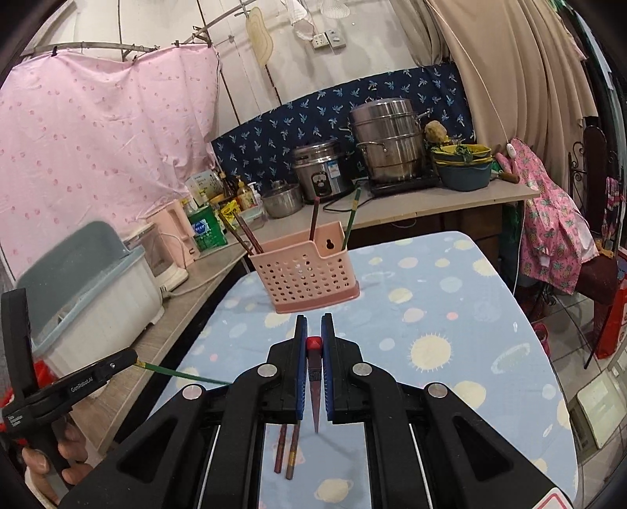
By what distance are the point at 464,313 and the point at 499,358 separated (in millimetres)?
109

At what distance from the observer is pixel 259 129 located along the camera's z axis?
1169 mm

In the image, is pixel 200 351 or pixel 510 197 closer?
pixel 200 351

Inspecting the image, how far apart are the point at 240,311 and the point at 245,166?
1.044m

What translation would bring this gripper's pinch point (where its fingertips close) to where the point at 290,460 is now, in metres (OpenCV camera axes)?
(-0.032, 0.209, 0.098)

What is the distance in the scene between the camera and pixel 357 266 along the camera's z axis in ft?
1.931

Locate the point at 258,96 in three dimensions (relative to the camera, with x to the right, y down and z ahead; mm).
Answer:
(-331, -978, 1154)

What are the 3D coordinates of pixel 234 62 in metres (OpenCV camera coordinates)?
(-0.491, -1.225, 1.036)

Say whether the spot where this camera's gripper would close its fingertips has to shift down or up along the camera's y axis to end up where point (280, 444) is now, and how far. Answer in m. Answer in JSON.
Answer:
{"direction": "down", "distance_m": 0.203}

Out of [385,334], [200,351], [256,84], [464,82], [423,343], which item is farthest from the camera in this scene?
[256,84]

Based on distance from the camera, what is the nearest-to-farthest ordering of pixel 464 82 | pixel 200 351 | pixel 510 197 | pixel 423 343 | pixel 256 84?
pixel 423 343 → pixel 200 351 → pixel 510 197 → pixel 464 82 → pixel 256 84

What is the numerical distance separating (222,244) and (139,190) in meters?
0.439

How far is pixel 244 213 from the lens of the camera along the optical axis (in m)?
1.074

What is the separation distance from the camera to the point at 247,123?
1.157 metres

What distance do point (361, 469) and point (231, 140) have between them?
4.931ft

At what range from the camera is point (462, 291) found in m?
0.383

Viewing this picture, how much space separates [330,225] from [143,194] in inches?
32.72

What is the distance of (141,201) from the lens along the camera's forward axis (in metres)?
0.786

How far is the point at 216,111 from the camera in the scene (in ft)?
3.967

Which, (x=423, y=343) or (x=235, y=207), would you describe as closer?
(x=423, y=343)

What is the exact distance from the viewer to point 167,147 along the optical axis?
0.955 meters

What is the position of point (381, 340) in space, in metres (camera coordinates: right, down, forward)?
(0.105, 0.123, 0.367)

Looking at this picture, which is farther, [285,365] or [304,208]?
[304,208]

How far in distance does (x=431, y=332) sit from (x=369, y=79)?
1.182 metres

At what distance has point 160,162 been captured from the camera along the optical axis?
889 mm

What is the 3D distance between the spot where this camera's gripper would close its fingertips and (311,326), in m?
0.330

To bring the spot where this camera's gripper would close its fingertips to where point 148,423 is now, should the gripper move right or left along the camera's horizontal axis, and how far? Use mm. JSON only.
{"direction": "left", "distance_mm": 47}
